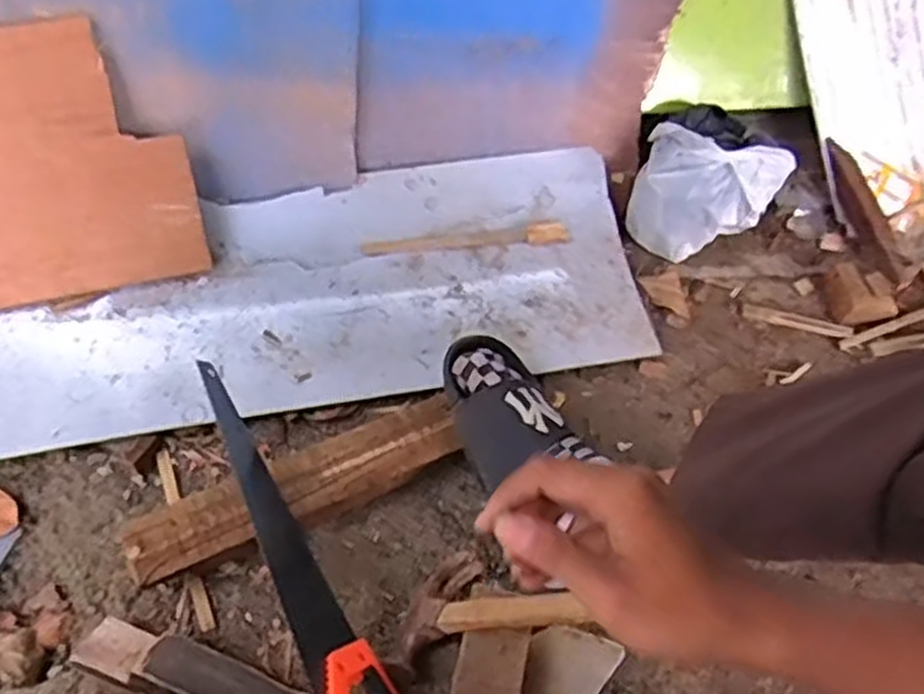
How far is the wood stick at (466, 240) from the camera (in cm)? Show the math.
Endpoints: (362, 244), (569, 231)
True span ≈ 24.7 cm
Span in the image = √((569 − 362)² + (244 − 231)²) = 207 px
Focal length ≈ 830 px
Depth = focal length × true span / span in the image = 830 × 24.7 / 207 = 99.0 cm
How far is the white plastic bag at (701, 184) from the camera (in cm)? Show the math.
Endpoints: (649, 135), (795, 169)
True span ≈ 18.0 cm
Span in the image = √((795 − 649)² + (169 − 135)²) = 150 px
Depth = focal length × true span / span in the image = 830 × 18.0 / 150 = 99.6 cm
